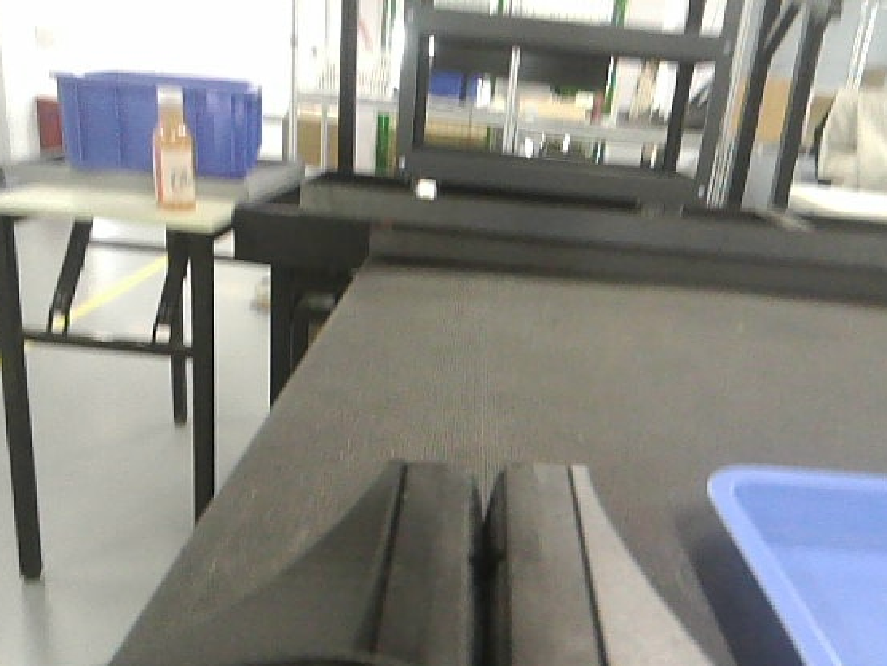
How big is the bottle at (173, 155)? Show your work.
Real size ≈ 18.1 cm
Edges: (171, 86), (175, 207)
Size in the image = √((175 − 171)² + (207 − 86)²) = 121 px
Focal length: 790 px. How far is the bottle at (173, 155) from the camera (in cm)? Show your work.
Depth = focal length × real size / size in the image = 790 × 18.1 / 121 = 118.2 cm
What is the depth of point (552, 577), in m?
0.083
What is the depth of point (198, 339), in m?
1.289
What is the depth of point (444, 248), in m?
0.940
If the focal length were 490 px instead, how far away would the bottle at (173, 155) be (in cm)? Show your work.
Depth = focal length × real size / size in the image = 490 × 18.1 / 121 = 73.3 cm
